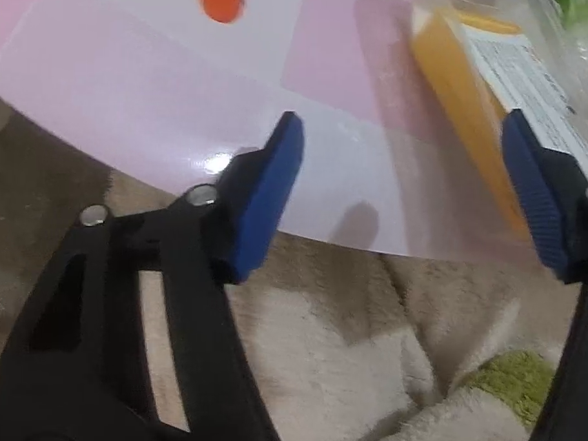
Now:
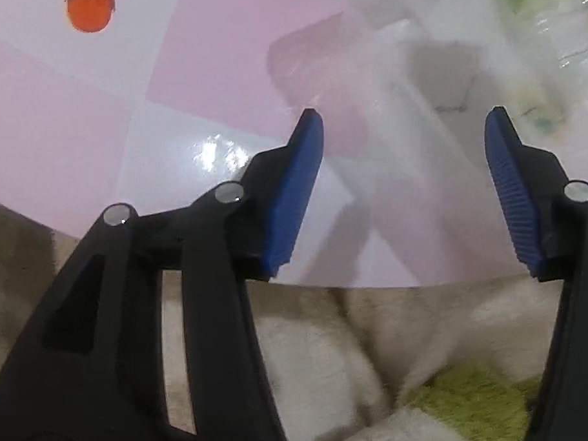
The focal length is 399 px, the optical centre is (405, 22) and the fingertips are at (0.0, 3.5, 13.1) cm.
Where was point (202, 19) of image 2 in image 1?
[322, 22]
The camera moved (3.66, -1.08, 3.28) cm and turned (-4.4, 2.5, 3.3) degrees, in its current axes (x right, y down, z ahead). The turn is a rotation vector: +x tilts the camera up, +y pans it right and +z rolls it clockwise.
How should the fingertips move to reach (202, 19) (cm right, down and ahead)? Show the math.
Same point in image 1: (322, 22)
Lens distortion: too large to triangulate
Depth ≈ 15.1 cm
Right of the camera ≈ -8.5 cm
Down from the camera ≈ -0.1 cm
Offset = (right, down, depth) - fingertips = (-8.5, -0.1, 15.1) - (0.0, 3.5, 13.1) = (-8.5, -3.6, 2.0) cm
Between the fingers? no
